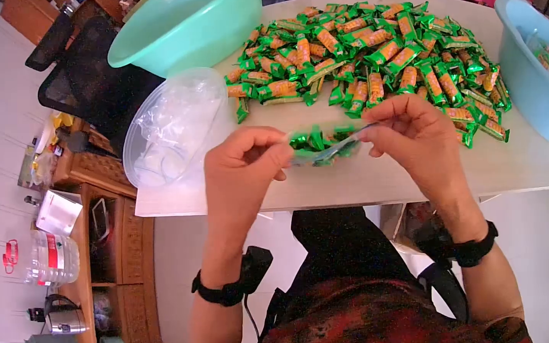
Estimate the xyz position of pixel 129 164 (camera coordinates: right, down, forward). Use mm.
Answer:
(-266, -20, 372)

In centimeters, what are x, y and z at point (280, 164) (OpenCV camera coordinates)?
(0.5, -0.7, 22.9)

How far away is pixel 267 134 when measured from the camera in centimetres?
23.0

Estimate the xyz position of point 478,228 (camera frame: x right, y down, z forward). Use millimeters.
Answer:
(202, 51, 163)

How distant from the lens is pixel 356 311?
0.999 feet

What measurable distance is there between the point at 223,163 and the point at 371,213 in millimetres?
887

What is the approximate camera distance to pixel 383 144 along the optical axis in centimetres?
19.9

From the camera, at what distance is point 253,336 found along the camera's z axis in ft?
1.154

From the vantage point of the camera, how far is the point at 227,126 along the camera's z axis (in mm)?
415

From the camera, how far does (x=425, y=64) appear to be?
28.6cm

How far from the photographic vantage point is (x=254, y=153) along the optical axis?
0.246 meters

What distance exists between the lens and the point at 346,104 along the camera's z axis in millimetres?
374

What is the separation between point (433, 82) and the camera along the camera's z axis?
289mm
